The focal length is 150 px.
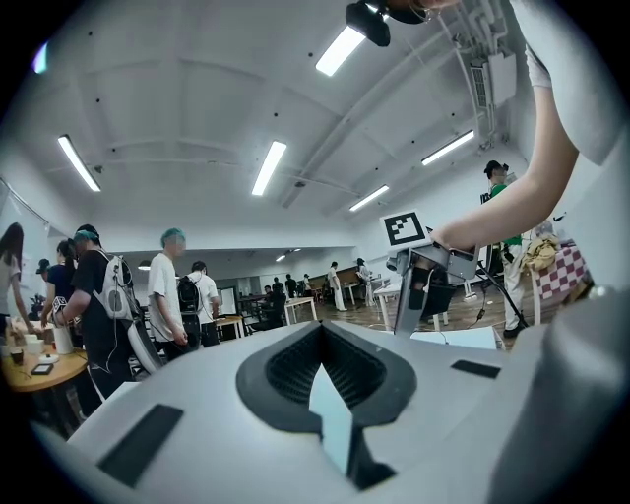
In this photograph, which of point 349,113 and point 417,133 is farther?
point 417,133

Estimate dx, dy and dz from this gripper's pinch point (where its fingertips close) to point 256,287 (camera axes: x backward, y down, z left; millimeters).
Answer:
(-4751, 1297, 2116)

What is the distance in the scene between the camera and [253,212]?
11.812 ft

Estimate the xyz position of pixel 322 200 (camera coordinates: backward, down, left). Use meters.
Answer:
(-4.310, -1.461, -0.155)

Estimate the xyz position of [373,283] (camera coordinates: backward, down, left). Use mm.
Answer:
(-4371, 1050, -1742)

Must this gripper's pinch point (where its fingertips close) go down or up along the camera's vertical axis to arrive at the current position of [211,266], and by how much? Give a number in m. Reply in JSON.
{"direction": "down", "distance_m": 0.513}

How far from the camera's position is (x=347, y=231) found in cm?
531.9

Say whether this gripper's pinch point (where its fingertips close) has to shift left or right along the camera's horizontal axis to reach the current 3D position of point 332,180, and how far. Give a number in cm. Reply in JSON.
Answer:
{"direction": "right", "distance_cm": 37.1}

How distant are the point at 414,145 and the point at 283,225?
381.8 centimetres

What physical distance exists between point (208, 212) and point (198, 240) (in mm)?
714

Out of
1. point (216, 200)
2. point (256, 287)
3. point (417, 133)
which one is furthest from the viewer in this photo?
point (256, 287)

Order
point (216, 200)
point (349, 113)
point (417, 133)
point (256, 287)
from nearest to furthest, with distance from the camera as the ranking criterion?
point (349, 113)
point (417, 133)
point (216, 200)
point (256, 287)

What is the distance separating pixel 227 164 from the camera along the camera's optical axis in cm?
209.9

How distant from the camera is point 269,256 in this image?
5.221 meters

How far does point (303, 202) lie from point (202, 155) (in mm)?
2803

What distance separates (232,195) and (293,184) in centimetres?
160.6

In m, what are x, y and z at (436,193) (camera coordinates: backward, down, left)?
(-3.384, -1.573, -3.361)

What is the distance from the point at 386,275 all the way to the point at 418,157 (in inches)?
135.84

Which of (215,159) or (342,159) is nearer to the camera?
(215,159)

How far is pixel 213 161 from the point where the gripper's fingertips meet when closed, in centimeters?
277.9

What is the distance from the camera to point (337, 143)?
243.7 cm

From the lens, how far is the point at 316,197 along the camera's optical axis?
4137mm

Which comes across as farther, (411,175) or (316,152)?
(411,175)

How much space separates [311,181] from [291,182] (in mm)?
544

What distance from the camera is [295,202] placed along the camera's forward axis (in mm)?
4180

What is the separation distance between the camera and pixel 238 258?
15.682ft

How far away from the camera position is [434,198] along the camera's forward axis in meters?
3.444
